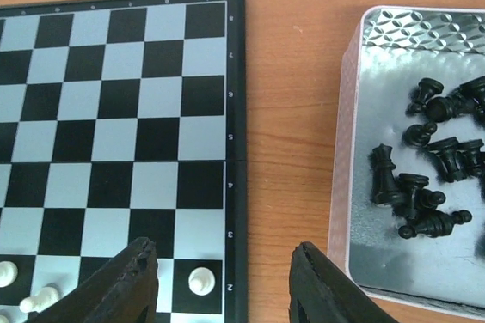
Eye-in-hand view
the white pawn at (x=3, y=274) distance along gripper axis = 8 centimetres
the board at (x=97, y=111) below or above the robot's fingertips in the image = above
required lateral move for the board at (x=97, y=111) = left
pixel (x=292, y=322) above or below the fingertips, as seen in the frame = below
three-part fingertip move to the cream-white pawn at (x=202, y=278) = left 1 centimetre / down 9 centimetres / forward 7 centimetres
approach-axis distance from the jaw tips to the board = 16 centimetres
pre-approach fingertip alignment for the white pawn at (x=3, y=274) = left 15 centimetres / down 11 centimetres
